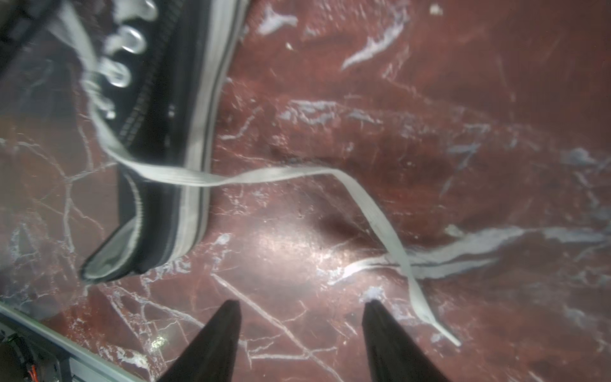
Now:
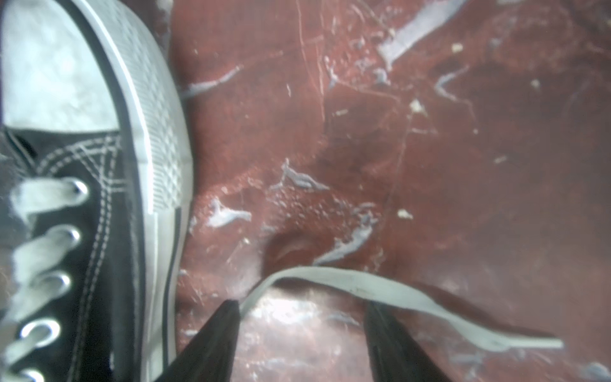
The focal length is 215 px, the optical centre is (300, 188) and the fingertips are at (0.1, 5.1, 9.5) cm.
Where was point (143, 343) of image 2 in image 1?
[191, 126]
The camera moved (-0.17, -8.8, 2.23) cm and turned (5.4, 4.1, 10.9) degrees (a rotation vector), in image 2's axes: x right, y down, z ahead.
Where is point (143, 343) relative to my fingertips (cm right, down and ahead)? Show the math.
In image 1: (191, 126)
Lens distortion: small, but non-square pixels can throw off triangulation
Estimated depth ≈ 10.7 cm
Right of the camera ≈ -7.8 cm
Down from the camera ≈ 7.2 cm
Offset = (right, down, depth) − fingertips = (-7.8, 7.2, 10.7) − (0.1, 5.1, 9.5) = (-7.9, 2.1, 1.2) cm
If I closed now, would that point be between the fingertips? no
